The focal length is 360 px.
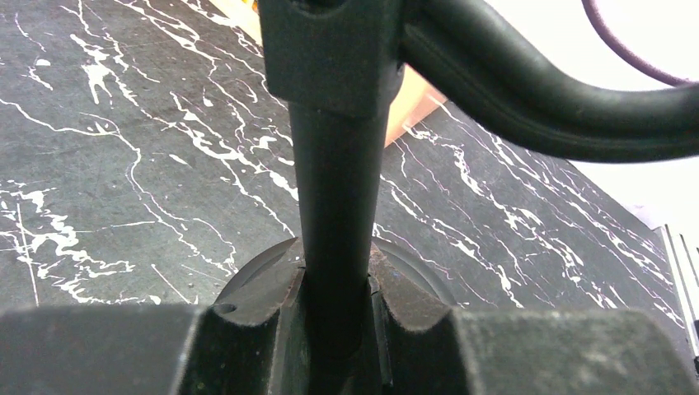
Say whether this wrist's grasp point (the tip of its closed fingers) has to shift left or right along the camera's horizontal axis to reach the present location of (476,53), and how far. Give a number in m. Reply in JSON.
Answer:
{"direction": "right", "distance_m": 0.019}

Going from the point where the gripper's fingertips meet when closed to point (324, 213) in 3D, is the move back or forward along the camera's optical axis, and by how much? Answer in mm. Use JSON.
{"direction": "back", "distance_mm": 75}

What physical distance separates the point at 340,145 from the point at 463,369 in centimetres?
4.0

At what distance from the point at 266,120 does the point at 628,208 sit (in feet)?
1.85

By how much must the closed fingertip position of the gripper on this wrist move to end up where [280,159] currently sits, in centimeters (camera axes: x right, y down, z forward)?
(-4.0, -4.6, 9.5)

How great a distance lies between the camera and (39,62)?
202mm

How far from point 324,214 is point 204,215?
13.5cm

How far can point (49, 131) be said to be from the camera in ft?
0.59

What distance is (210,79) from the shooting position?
26.2 cm

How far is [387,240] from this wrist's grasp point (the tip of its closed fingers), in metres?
0.10

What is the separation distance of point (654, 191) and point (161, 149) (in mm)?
635

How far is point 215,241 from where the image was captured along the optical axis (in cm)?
18.4

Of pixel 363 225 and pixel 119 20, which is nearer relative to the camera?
pixel 363 225

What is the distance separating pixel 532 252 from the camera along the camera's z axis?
0.32m

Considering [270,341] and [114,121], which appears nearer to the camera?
[270,341]

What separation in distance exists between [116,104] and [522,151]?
0.44 meters

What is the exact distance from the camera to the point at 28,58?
0.658ft

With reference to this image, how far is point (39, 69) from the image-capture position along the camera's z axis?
19.9 cm

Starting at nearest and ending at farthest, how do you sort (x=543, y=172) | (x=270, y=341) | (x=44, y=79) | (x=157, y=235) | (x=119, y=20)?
(x=270, y=341), (x=157, y=235), (x=44, y=79), (x=119, y=20), (x=543, y=172)

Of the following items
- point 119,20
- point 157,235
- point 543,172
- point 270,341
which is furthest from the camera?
point 543,172

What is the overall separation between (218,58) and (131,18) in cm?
6.6

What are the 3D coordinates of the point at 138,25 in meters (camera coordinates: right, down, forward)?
(-0.153, -0.131, 0.262)

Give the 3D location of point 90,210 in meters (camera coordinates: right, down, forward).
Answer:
(-0.118, 0.004, 0.165)

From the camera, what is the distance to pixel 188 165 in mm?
206

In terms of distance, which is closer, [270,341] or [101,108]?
[270,341]

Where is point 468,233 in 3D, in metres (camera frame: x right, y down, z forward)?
(0.103, 0.026, 0.290)

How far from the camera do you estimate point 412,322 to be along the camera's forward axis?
6.1cm
